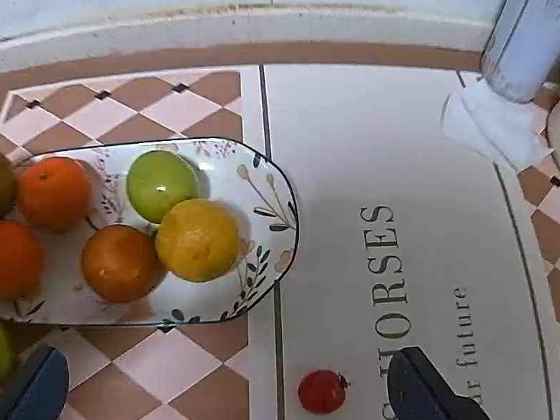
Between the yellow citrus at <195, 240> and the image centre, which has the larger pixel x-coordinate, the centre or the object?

the centre

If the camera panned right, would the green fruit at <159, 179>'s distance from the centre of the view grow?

yes

